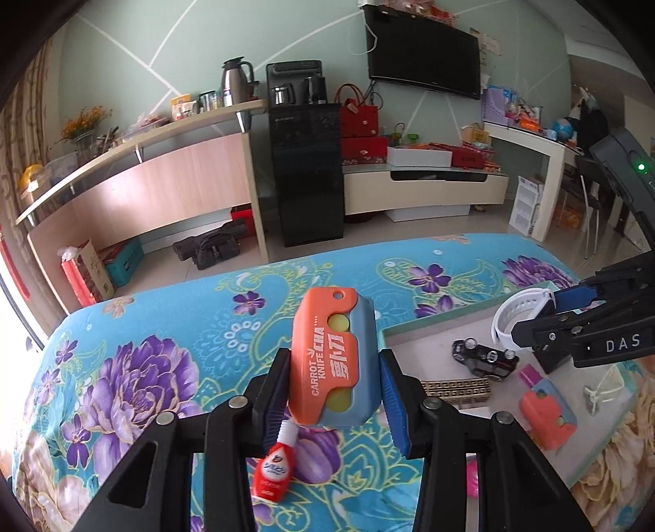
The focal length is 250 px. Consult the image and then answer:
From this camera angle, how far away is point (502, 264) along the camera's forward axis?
1.144 ft

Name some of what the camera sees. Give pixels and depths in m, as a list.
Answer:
- shallow white tray [413, 327]: 0.247 m
- white watch [510, 314]: 0.163 m
- black toy car [483, 360]: 0.199 m
- patterned flat strip [455, 390]: 0.191 m
- small red bottle [272, 470]: 0.149 m

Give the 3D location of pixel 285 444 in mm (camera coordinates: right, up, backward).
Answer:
(-37, -123, -169)

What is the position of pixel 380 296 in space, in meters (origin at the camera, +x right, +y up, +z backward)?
(0.060, -0.010, -0.311)

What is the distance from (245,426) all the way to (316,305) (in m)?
0.07

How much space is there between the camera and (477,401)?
0.19m

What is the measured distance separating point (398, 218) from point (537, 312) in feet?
4.67

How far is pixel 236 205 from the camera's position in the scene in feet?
4.07

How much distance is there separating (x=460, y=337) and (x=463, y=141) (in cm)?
193.6

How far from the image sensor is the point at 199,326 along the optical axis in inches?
11.09

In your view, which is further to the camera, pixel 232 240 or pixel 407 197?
pixel 407 197

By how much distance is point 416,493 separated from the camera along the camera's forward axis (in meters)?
0.14

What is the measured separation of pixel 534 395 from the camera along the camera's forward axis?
0.16 m

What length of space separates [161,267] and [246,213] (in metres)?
0.59

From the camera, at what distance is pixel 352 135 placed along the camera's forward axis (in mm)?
1205

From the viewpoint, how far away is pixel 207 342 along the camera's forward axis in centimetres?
26.4

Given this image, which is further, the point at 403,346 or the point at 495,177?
the point at 495,177
